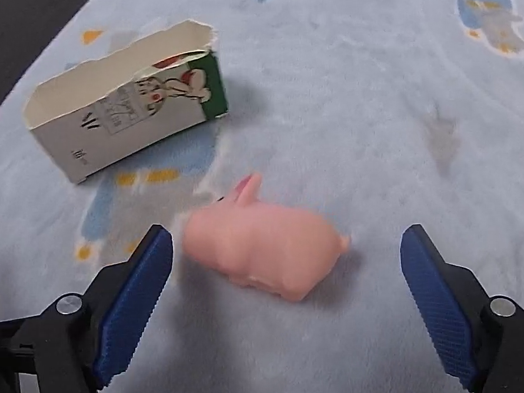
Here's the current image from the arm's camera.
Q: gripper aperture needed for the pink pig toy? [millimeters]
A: About 28 mm.
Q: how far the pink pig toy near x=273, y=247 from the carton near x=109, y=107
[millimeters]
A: About 82 mm.
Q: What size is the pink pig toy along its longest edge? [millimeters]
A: About 40 mm.
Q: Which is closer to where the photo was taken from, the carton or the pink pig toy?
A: The pink pig toy.
